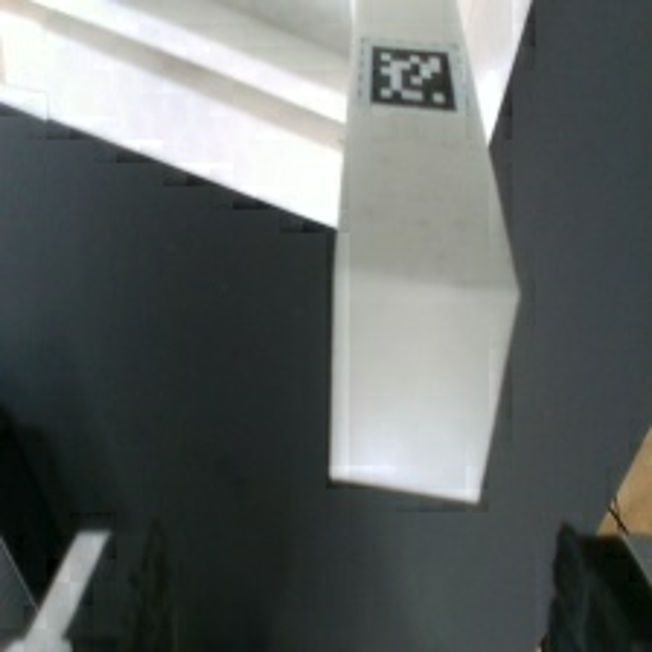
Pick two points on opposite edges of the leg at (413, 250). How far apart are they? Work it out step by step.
Physical span ≈ 3.0 cm
Endpoints: (336, 249), (508, 252)
Span in the image = √((508 - 336)² + (252 - 249)²) = 172 px
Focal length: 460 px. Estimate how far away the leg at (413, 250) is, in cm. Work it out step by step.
Depth = focal length · physical span / span in the image = 460 · 3.0 / 172 = 8.0 cm
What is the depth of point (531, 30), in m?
0.204
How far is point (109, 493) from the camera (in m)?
0.289
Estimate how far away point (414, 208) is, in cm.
8.7
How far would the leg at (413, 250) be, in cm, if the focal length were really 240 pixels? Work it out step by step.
Depth = focal length · physical span / span in the image = 240 · 3.0 / 172 = 4.2 cm
